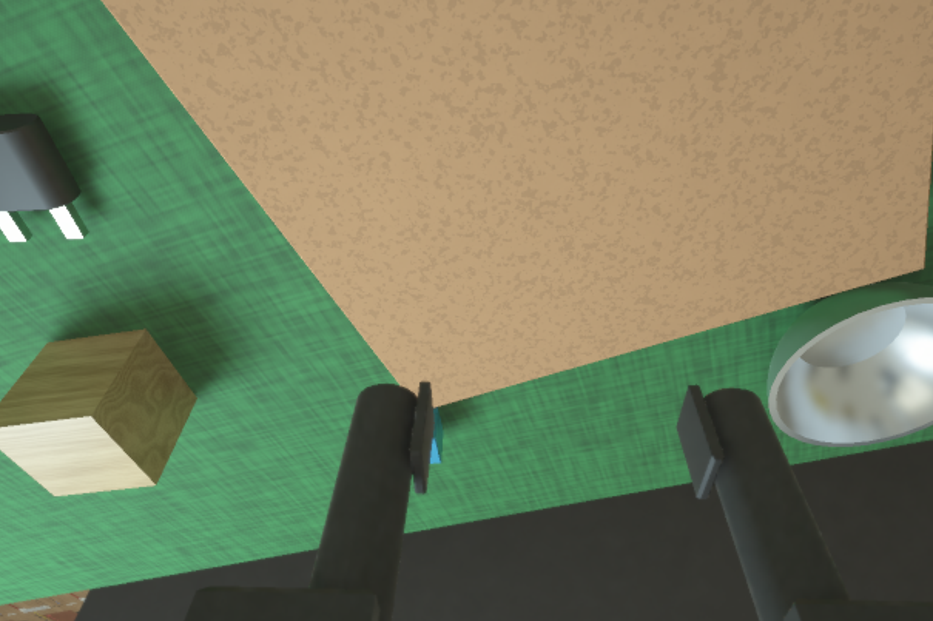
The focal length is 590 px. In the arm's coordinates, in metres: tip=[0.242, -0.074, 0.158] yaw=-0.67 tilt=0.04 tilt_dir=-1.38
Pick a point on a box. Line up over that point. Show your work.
Box: pixel (551, 113)
Spot straight below the gripper: (523, 151)
Error right in the picture ~ 0.008 m
Error up in the picture ~ 0.011 m
Picture right, in the arm's axes = (cos(yaw), sin(yaw)) = (cos(-0.67), sin(-0.67)) = (0.784, -0.621)
Picture up, in the arm's axes = (-sin(yaw), cos(yaw)) = (0.621, 0.784)
Move = error right * picture right + error up * picture up = 0.008 * (0.784, -0.621) + 0.011 * (0.621, 0.784) = (0.013, 0.004) m
Target = tip + move = (0.242, -0.074) + (0.013, 0.004) = (0.255, -0.070) m
Distance to move = sqrt(0.013**2 + 0.004**2) = 0.014 m
Already lined up (within 0.02 m)? 0.014 < 0.02, so yes
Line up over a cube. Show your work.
Cube: pixel (94, 413)
Spot straight below the gripper: (523, 151)
Error right in the picture ~ -0.164 m
Error up in the picture ~ -0.103 m
Picture right, in the arm's axes = (cos(yaw), sin(yaw)) = (cos(-0.67), sin(-0.67)) = (0.784, -0.621)
Picture up, in the arm's axes = (-sin(yaw), cos(yaw)) = (0.621, 0.784)
Move = error right * picture right + error up * picture up = -0.164 * (0.784, -0.621) + (-0.103) * (0.621, 0.784) = (-0.193, 0.021) m
Target = tip + move = (0.242, -0.074) + (-0.193, 0.021) = (0.049, -0.053) m
Distance to move = sqrt((-0.193)**2 + 0.021**2) = 0.194 m
Already lined up (within 0.02 m)? 0.194 >= 0.02, so no
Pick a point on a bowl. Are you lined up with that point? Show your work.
Bowl: pixel (875, 364)
Spot straight below the gripper: (523, 151)
Error right in the picture ~ 0.170 m
Error up in the picture ~ -0.124 m
Picture right, in the arm's axes = (cos(yaw), sin(yaw)) = (cos(-0.67), sin(-0.67)) = (0.784, -0.621)
Picture up, in the arm's axes = (-sin(yaw), cos(yaw)) = (0.621, 0.784)
Move = error right * picture right + error up * picture up = 0.170 * (0.784, -0.621) + (-0.124) * (0.621, 0.784) = (0.056, -0.203) m
Target = tip + move = (0.242, -0.074) + (0.056, -0.203) = (0.298, -0.277) m
Distance to move = sqrt(0.056**2 + (-0.203)**2) = 0.211 m
Lined up (within 0.02 m)? 0.211 >= 0.02, so no
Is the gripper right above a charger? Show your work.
Charger: pixel (30, 177)
Spot straight below the gripper: (523, 151)
Error right in the picture ~ -0.164 m
Error up in the picture ~ -0.017 m
Picture right, in the arm's axes = (cos(yaw), sin(yaw)) = (cos(-0.67), sin(-0.67)) = (0.784, -0.621)
Picture up, in the arm's axes = (-sin(yaw), cos(yaw)) = (0.621, 0.784)
Move = error right * picture right + error up * picture up = -0.164 * (0.784, -0.621) + (-0.017) * (0.621, 0.784) = (-0.139, 0.089) m
Target = tip + move = (0.242, -0.074) + (-0.139, 0.089) = (0.103, 0.015) m
Distance to move = sqrt((-0.139)**2 + 0.089**2) = 0.165 m
Lined up (within 0.02 m)? 0.165 >= 0.02, so no
